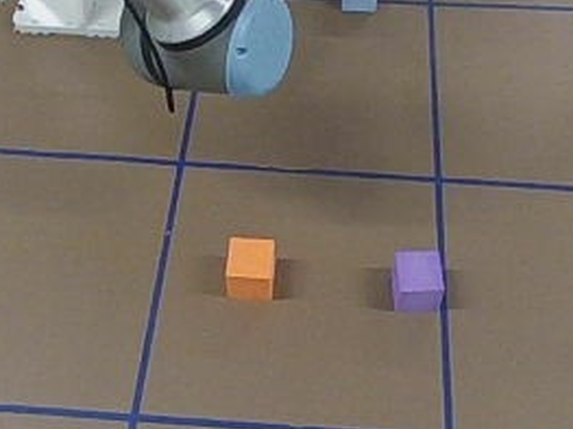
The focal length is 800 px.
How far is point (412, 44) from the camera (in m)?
1.397
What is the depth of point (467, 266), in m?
1.147
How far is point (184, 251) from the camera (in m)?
1.156
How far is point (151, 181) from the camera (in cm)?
122.8
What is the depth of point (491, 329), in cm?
108.8
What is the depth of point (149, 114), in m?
1.305
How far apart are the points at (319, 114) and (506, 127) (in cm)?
30.2
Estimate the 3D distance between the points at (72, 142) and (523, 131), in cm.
71.7
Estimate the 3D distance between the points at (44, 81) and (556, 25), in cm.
89.5
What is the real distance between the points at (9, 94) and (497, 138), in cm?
79.9
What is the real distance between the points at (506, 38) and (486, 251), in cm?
44.4
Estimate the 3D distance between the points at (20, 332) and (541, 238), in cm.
74.5
